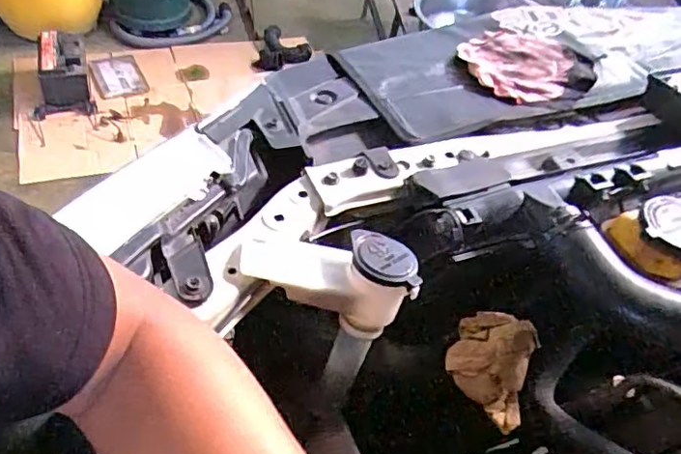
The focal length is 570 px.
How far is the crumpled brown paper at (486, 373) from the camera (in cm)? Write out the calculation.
Edge pixels: (503, 312), (503, 434)
Physical size ≈ 11.2 cm
Size in the image = 434 − 312 = 122 px
Depth = focal length × physical size / size in the image = 570 × 11.2 / 122 = 52.3 cm
